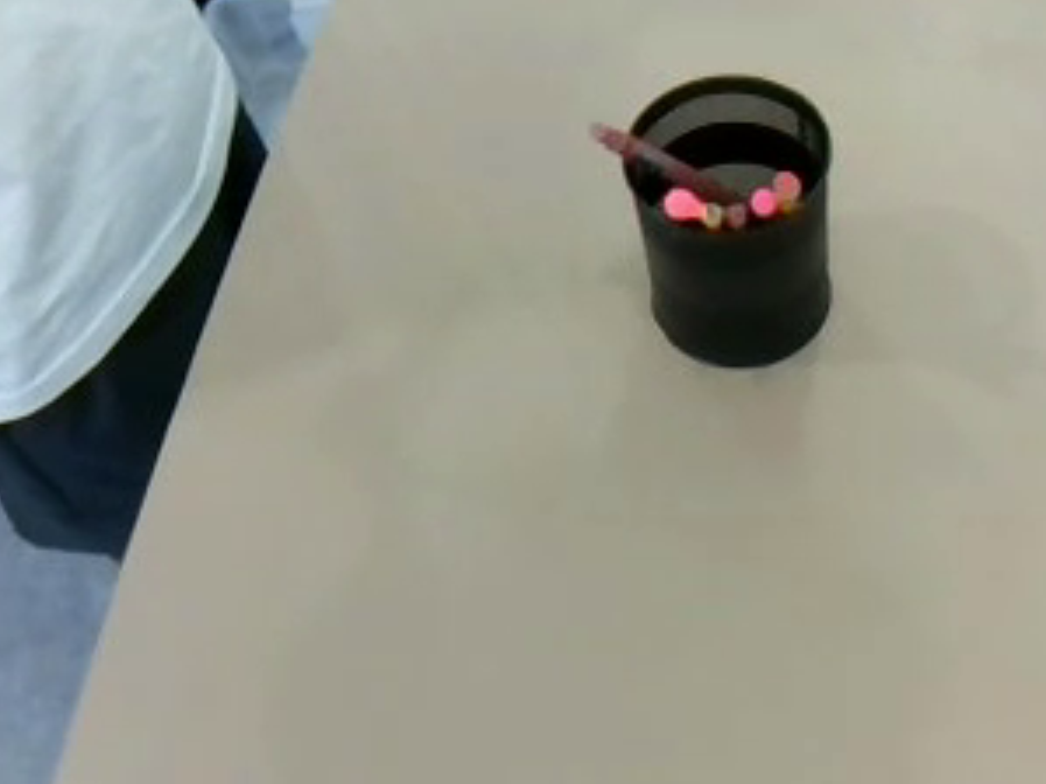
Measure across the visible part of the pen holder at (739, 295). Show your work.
True size ≈ 12.4 cm
Edges: (729, 78), (729, 365)
Apparent size = 365 - 78 = 287 px
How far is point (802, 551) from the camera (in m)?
0.510
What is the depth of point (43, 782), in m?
1.621
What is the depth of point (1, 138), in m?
0.615
